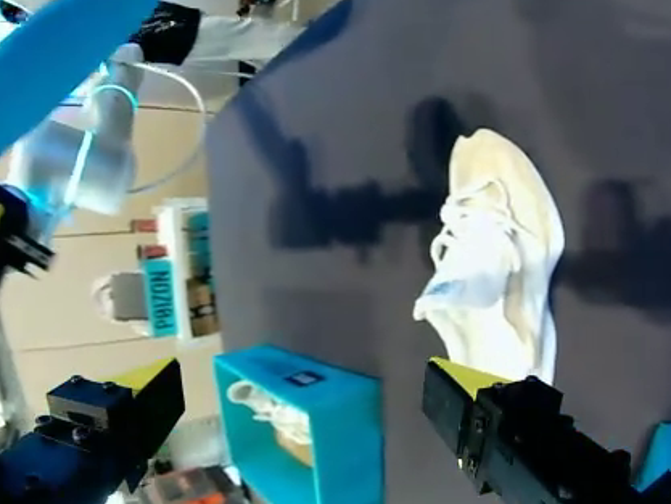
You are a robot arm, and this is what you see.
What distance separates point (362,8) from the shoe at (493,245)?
Straight line: 44.0 centimeters.
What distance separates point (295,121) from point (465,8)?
Straight line: 38.3 centimeters.
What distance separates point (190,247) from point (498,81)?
Straight line: 179.5 centimeters.
